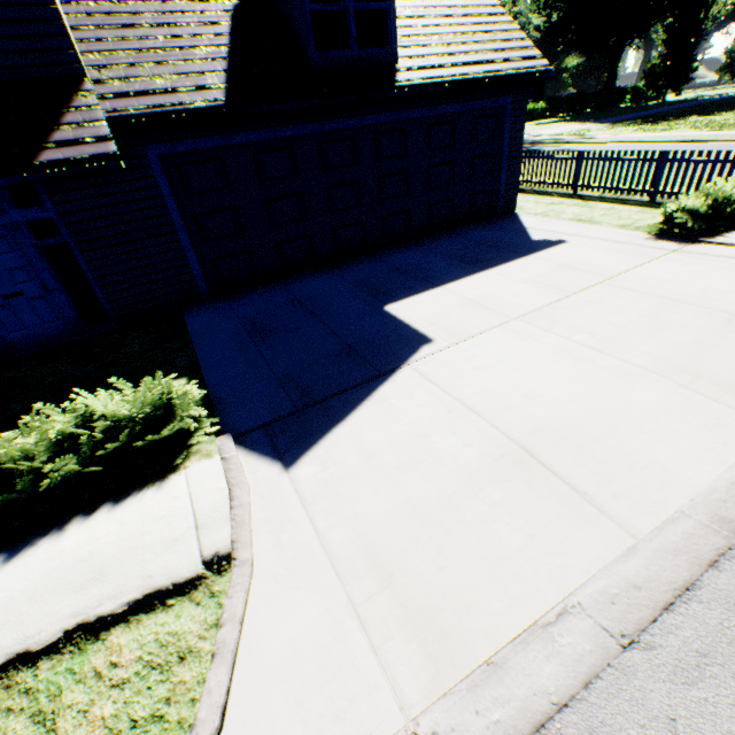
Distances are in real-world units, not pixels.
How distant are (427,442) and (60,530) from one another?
365 centimetres

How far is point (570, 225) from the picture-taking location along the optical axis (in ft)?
32.0

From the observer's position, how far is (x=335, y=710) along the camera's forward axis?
2248mm

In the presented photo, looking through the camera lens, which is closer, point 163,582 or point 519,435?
point 163,582

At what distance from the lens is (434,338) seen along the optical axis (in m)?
5.79

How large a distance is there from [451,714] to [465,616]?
1.78ft

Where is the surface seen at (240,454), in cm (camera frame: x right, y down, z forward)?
(-143, 98, 414)

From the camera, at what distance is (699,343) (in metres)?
4.76

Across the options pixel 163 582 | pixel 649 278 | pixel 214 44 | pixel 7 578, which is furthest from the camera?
pixel 214 44

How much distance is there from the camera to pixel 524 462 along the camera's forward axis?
11.7 ft

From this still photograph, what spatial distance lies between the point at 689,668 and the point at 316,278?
8144 mm

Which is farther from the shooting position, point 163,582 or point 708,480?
point 708,480

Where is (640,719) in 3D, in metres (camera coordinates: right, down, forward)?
(1.54, 1.98, 2.07)

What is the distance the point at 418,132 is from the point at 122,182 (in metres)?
6.58

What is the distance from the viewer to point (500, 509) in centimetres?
320

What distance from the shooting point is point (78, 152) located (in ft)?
17.6

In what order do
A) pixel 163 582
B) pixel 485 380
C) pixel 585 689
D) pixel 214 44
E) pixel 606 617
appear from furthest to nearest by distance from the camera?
pixel 214 44 → pixel 485 380 → pixel 163 582 → pixel 606 617 → pixel 585 689

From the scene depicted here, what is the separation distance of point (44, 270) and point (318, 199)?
5.51m

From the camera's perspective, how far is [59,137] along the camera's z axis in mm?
5383

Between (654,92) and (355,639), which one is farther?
(654,92)

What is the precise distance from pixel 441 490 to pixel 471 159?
9749mm

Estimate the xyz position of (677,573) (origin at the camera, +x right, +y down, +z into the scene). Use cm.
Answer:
(223, 149, 265)

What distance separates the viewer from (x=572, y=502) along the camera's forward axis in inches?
125
